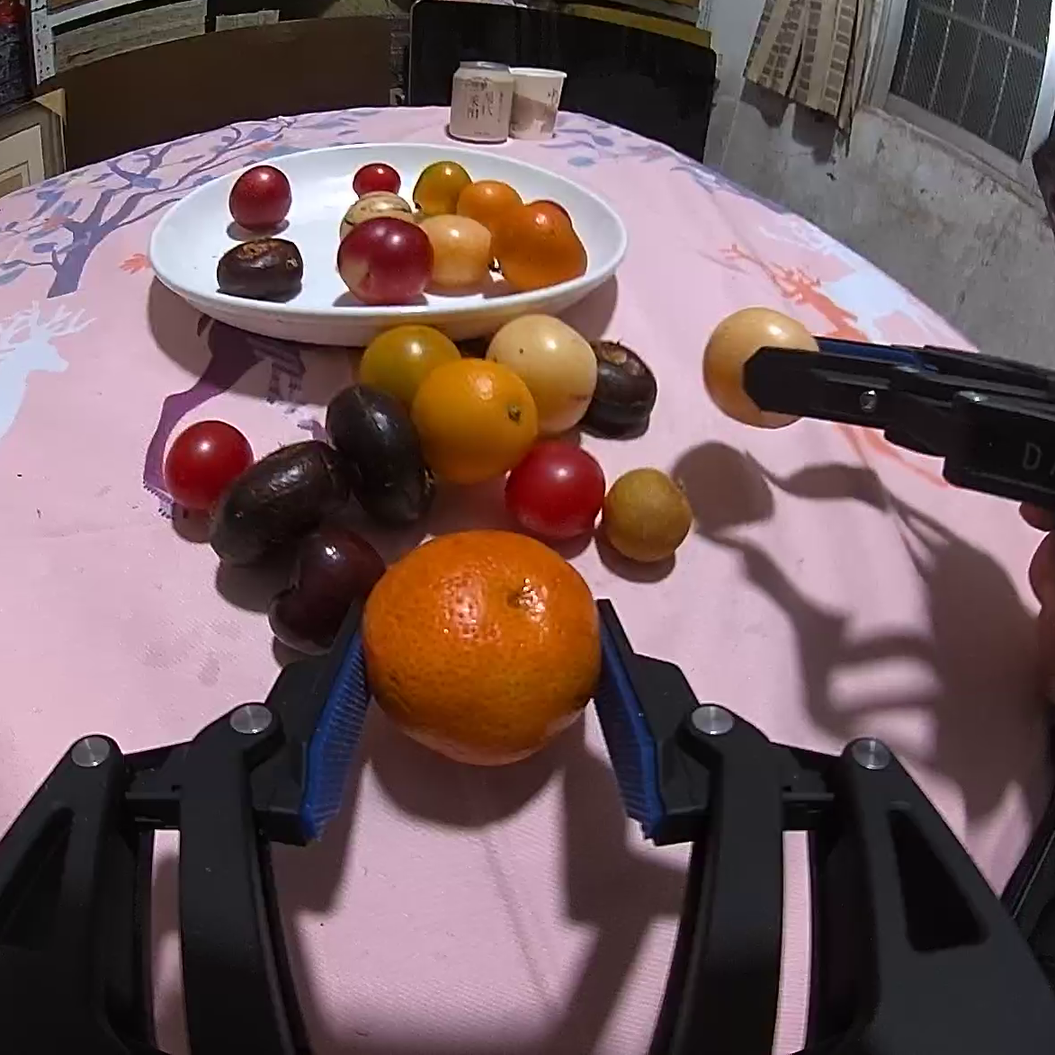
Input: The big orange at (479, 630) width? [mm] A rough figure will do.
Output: The real width of the big orange at (479, 630) is roughly 42 millimeters.
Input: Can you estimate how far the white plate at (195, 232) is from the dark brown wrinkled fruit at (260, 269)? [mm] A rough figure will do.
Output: The white plate at (195, 232) lies at a distance from the dark brown wrinkled fruit at (260, 269) of about 90 millimeters.
